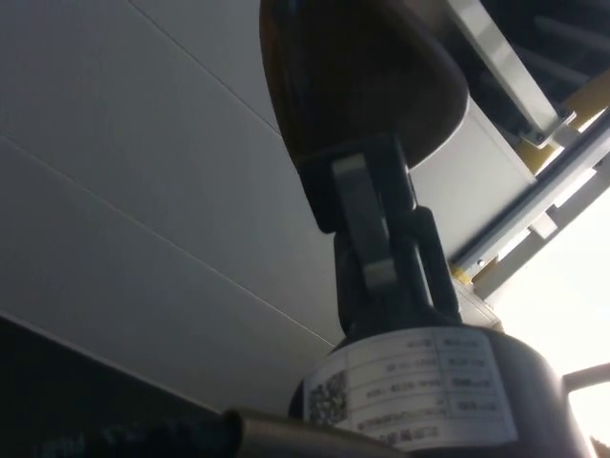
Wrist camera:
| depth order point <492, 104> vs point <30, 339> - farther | point <492, 104> |
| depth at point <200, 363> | 1.88 m |
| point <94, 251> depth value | 1.56 m |
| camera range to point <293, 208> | 1.67 m |
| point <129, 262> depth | 1.61 m |
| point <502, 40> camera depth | 2.40 m |
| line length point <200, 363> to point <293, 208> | 0.61 m |
